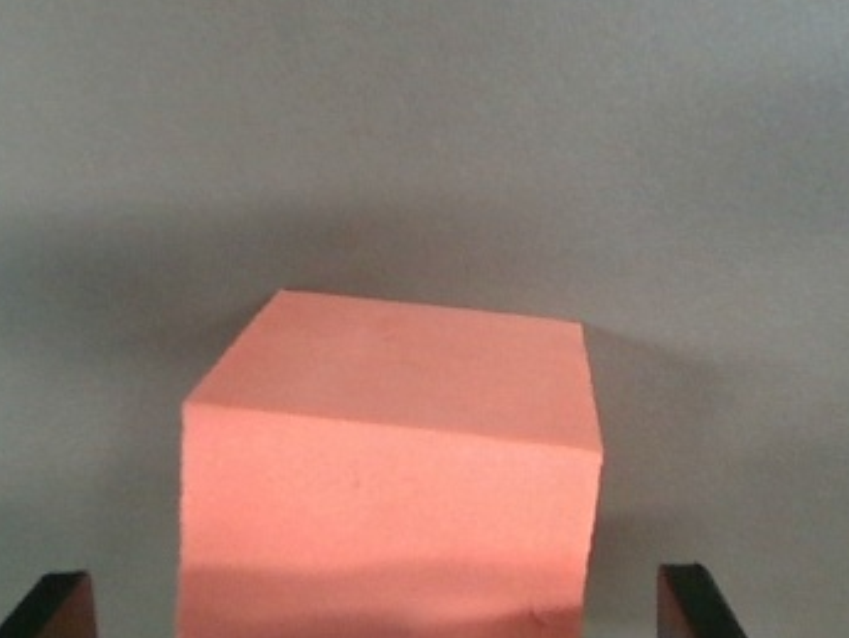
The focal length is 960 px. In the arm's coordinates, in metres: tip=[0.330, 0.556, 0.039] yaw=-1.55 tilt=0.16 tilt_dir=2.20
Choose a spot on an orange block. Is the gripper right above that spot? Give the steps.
Orange block: pixel (392, 538)
Going straight down, the gripper lands at: (381, 579)
Gap right in the image ≈ 0.009 m
Gap up in the image ≈ 0.025 m
Image right, in the arm's axes = (cos(yaw), sin(yaw)) = (cos(-1.55), sin(-1.55)) = (0.021, -1.000)
Image up, in the arm's axes = (-sin(yaw), cos(yaw)) = (1.000, 0.021)
Move = gap right * image right + gap up * image up = 0.009 * (0.021, -1.000) + 0.025 * (1.000, 0.021) = (0.025, -0.008) m
Goal = tip + move = (0.330, 0.556) + (0.025, -0.008) = (0.355, 0.548) m
Distance to move = sqrt(0.025^2 + (-0.008)^2) = 0.026 m
Lined up (within 0.02 m)? 0.026 >= 0.02, so no
